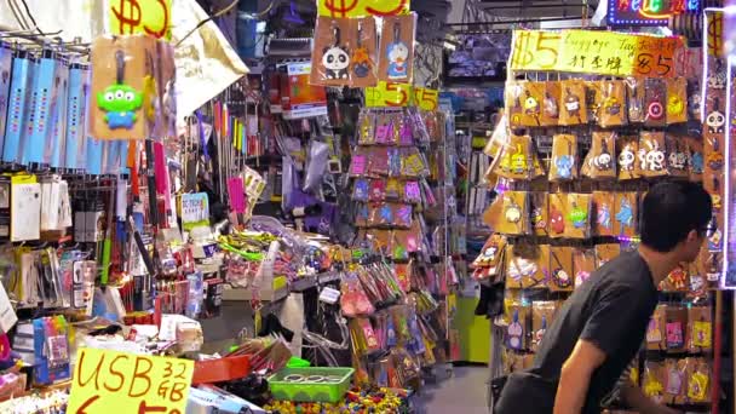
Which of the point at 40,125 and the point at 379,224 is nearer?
the point at 40,125

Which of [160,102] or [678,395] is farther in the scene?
[678,395]

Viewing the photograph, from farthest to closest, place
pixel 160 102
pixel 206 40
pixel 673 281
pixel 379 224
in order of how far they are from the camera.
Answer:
pixel 379 224 > pixel 673 281 > pixel 206 40 > pixel 160 102

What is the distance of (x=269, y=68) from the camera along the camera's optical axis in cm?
814

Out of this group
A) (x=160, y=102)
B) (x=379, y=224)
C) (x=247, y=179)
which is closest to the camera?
(x=160, y=102)

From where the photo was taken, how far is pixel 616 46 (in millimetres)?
5695

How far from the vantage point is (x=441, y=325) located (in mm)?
9977

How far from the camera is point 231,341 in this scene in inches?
199

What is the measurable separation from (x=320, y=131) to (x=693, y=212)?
6003 mm

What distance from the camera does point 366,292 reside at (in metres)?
7.36

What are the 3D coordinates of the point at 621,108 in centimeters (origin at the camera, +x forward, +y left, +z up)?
(568, -149, 58)

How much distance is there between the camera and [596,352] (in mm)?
2799

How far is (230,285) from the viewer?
5859 millimetres

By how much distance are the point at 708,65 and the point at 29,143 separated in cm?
363

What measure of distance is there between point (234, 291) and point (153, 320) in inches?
53.3

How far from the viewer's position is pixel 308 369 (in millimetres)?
4637

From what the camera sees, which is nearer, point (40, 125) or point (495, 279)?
point (40, 125)

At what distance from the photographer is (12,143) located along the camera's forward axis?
11.4 ft

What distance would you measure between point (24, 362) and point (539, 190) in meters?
3.49

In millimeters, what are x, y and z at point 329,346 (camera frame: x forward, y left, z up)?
(6461, 255, -936)

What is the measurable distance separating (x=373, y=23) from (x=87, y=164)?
1506mm

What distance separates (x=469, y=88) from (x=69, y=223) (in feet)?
28.9

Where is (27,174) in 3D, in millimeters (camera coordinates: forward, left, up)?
(3605, 1273, 120)
